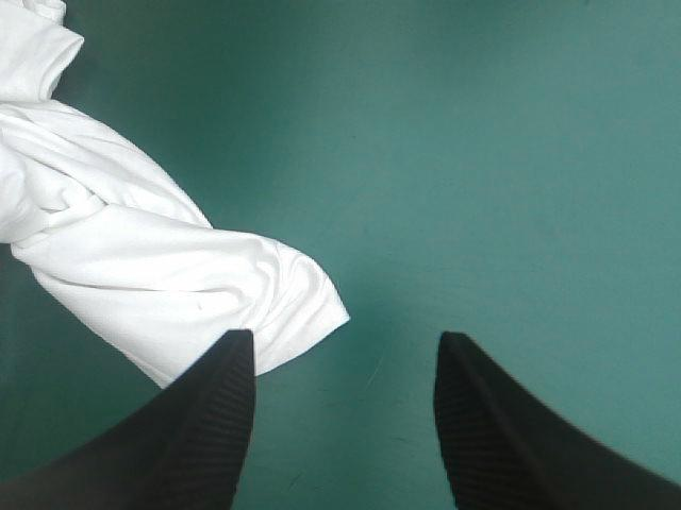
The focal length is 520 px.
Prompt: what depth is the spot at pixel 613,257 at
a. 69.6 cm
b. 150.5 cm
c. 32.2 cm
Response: c.

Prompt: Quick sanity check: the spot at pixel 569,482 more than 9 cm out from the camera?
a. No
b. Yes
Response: a.

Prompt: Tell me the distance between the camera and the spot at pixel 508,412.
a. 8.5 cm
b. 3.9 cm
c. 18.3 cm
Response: a.

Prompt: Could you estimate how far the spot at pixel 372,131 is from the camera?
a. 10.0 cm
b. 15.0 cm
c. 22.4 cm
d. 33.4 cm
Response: d.

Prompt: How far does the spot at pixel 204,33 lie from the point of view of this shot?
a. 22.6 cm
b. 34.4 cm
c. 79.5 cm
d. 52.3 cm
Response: b.

